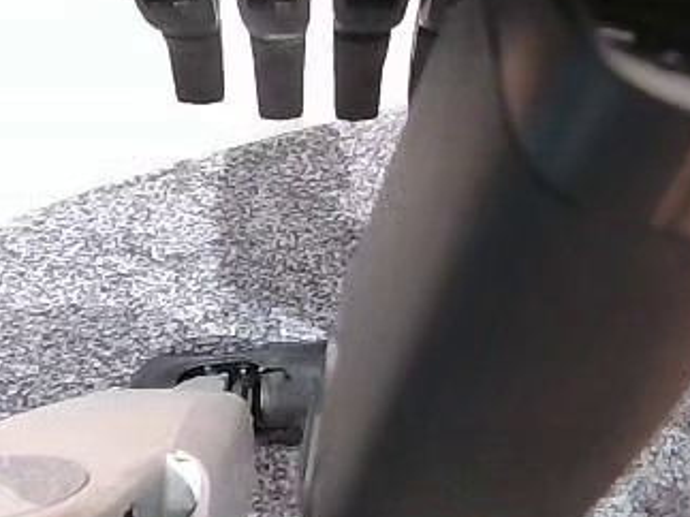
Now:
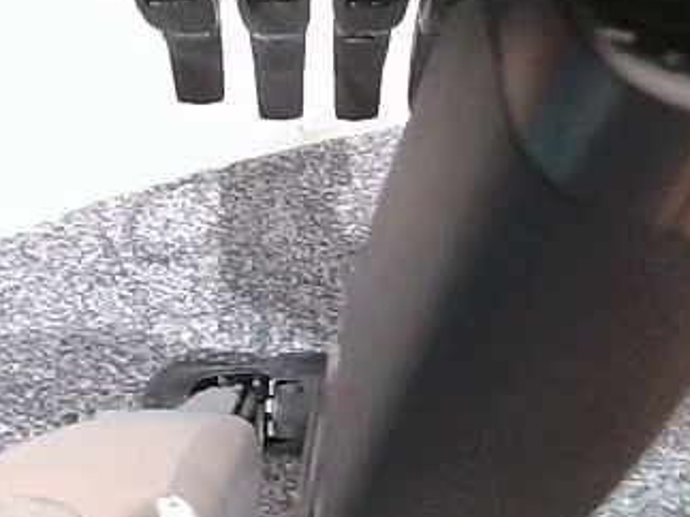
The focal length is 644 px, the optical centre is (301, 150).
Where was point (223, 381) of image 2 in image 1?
[209, 370]
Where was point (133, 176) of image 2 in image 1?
[114, 167]
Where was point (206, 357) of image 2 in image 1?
[191, 348]
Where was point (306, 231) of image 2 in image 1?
[290, 219]
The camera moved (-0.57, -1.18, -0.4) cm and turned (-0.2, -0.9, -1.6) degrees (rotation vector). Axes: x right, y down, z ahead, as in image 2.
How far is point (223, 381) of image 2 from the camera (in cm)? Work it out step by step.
In image 1: (209, 370)
Lens distortion: small
Corrected for the turn = (209, 370) rotated by (0.2, 0.9, 1.6) degrees = (213, 365)
Shift in y = 365 - 381 = -16 px
Pixels from centre = 365 - 150 = 215 px
Depth = (focal length * move down - pixels from centre * move ahead) / shift = (644 * (-1.18) - 215 * (-0.4)) / (-16) = (-759.92 - (-86)) / (-16) = -673.92 / (-16) = 42.1 cm
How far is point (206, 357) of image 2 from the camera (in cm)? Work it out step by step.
In image 1: (191, 348)
Lens distortion: small
Corrected for the turn = (191, 348) rotated by (0.2, 0.9, 1.6) degrees = (196, 342)
Shift in y = 342 - 357 = -15 px
Pixels from centre = 342 - 150 = 192 px
Depth = (focal length * move down - pixels from centre * move ahead) / shift = (644 * (-1.18) - 192 * (-0.4)) / (-15) = (-759.92 - (-76.8)) / (-15) = -683.12 / (-15) = 45.5 cm
